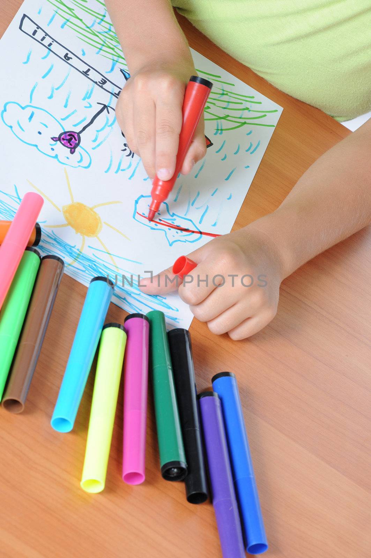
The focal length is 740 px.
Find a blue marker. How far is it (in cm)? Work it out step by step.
Position in the image: (241, 462)
Edges: (223, 372), (258, 553)
Apparent size = √((258 − 223)² + (553 − 372)²) = 184 px
Actual size ≈ 14.2 cm
Distance = focal length × actual size / apparent size = 740 × 14.2 / 184 = 57.1 cm
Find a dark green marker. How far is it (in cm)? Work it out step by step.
Position in the image: (165, 402)
Edges: (154, 310), (175, 479)
Apparent size = √((175 − 154)² + (479 − 310)²) = 170 px
Actual size ≈ 13.0 cm
Distance = focal length × actual size / apparent size = 740 × 13.0 / 170 = 56.6 cm
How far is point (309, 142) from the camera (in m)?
0.836
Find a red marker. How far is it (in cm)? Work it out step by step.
Position in the image: (185, 136)
Edges: (150, 220), (202, 77)
Apparent size = √((202 − 150)² + (220 − 77)²) = 152 px
Actual size ≈ 13.8 cm
Distance = focal length × actual size / apparent size = 740 × 13.8 / 152 = 67.2 cm
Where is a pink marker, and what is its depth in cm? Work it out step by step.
Position in the image: (135, 399)
Edges: (132, 482), (137, 314)
Apparent size = √((137 − 132)² + (482 − 314)²) = 168 px
Actual size ≈ 12.8 cm
Distance = focal length × actual size / apparent size = 740 × 12.8 / 168 = 56.4 cm
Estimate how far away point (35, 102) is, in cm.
69.4
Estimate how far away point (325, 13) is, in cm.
81.1
